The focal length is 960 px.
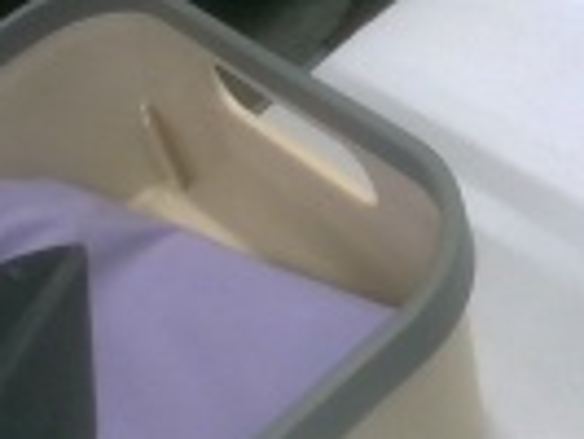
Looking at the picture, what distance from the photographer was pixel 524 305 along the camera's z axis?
0.289m

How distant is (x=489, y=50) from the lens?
0.367 meters

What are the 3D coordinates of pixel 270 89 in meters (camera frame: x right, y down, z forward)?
(-0.006, -0.035, 0.263)

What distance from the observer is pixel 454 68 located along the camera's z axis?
367 mm

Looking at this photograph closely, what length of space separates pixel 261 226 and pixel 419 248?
0.096 m

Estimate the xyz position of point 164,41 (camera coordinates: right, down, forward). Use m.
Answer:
(-0.041, -0.057, 0.311)

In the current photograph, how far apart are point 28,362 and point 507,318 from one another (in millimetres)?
228

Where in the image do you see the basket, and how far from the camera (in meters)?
(322, 428), 0.187 meters

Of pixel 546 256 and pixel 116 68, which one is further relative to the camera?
pixel 116 68

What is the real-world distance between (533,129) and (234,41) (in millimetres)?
120

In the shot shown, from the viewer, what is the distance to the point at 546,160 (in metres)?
0.323

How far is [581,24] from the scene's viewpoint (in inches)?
14.21

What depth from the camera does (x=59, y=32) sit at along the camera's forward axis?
12.62 inches

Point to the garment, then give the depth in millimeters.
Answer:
(208, 357), 284 millimeters

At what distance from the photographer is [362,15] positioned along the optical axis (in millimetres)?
1444

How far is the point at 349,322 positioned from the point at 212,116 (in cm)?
9.8

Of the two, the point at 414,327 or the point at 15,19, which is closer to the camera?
the point at 414,327

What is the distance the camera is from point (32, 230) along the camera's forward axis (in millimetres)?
318

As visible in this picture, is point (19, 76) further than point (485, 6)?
No
